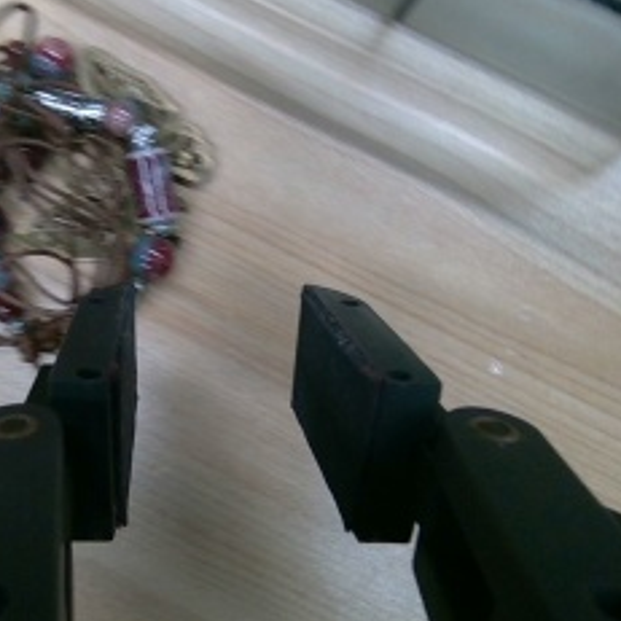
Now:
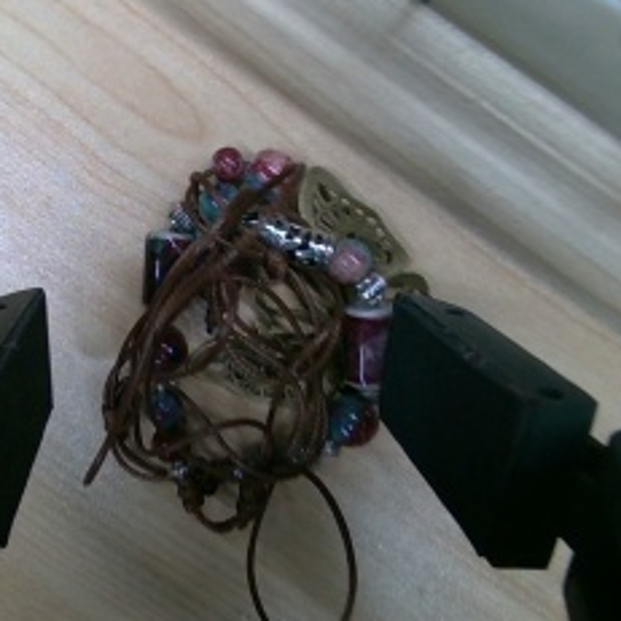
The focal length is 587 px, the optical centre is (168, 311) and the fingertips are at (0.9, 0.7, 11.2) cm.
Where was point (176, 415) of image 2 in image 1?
[8, 280]
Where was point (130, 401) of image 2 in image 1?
out of view
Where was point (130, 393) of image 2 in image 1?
out of view
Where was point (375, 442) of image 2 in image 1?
[177, 279]
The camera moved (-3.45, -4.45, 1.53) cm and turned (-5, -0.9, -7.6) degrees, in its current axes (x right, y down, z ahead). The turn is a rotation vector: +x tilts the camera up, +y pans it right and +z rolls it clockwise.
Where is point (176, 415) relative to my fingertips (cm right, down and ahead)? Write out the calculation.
Same point in image 1: (8, 280)
Lens distortion: small
Corrected for the turn = (8, 280) rotated by (5, 0.9, 7.6) degrees = (25, 208)
Disparity in y = 208 - 415 = -207 px
Pixels from centre = 208 - 311 = -103 px
Depth = (focal length * move down - pixels from centre * move ahead) / disparity = (587 * (-4.45) - (-103) * 1.53) / (-207) = (-2612.15 - (-157.59)) / (-207) = -2454.56 / (-207) = 11.9 cm
Right of the camera = (x - centre x) * depth / focal length = (176 - 168) * 11.9 / 587 = 0.2 cm
Down from the camera = (y - centre y) * depth / focal length = (415 - 311) * 11.9 / 587 = 2.1 cm
Offset = (right, down, depth) - fingertips = (0.2, 2.1, 11.9) - (0.9, 0.7, 11.2) = (-0.7, 1.4, 0.7) cm
Would the fingertips close on that exact spot? maybe
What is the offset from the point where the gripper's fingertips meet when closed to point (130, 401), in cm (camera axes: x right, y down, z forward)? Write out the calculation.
Same point in image 1: out of view, so can't triangulate
Estimated depth ~ 11.9 cm
Right of the camera = (x - centre x) * depth / focal length = (130 - 168) * 11.9 / 587 = -0.8 cm
Down from the camera = (y - centre y) * depth / focal length = (401 - 311) * 11.9 / 587 = 1.8 cm
Offset = (right, down, depth) - fingertips = (-0.8, 1.8, 11.9) - (0.9, 0.7, 11.2) = (-1.7, 1.1, 0.7) cm
Would the fingertips close on that exact spot? maybe
